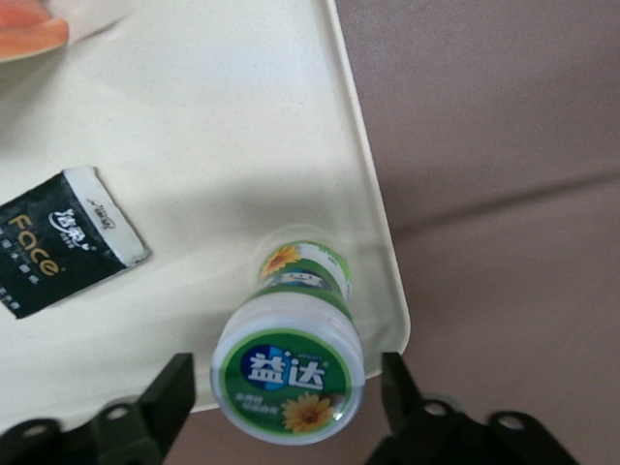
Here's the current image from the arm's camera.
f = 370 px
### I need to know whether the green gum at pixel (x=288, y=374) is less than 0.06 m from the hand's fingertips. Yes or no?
yes

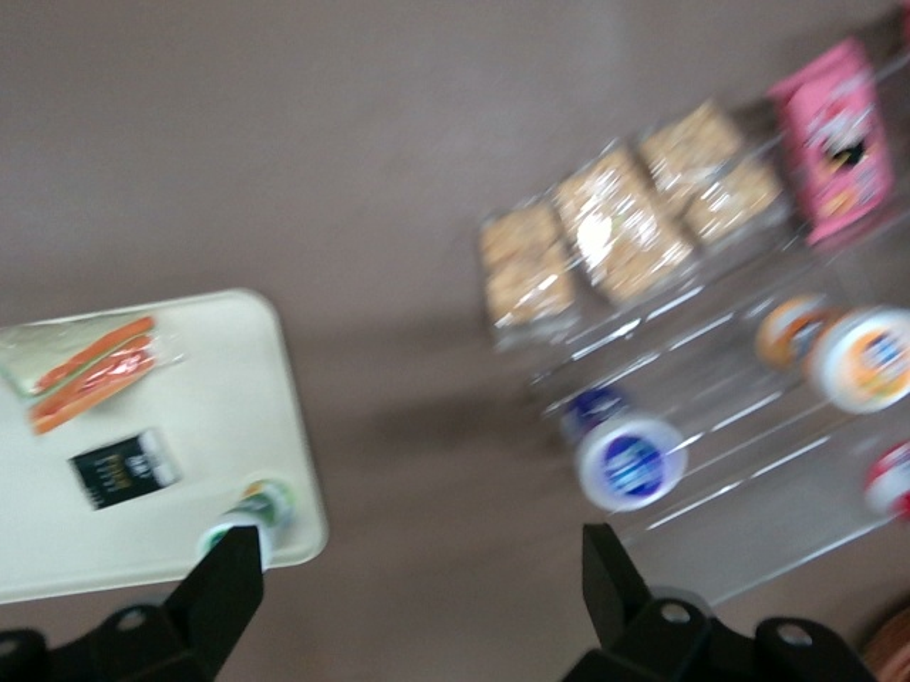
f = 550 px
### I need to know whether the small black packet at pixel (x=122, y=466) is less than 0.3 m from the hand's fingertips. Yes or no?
no

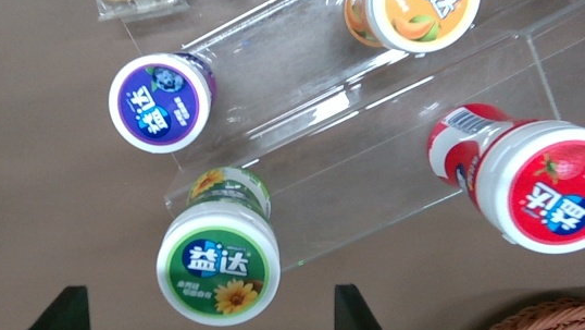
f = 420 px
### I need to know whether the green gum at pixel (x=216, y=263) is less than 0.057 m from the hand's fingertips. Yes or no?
yes

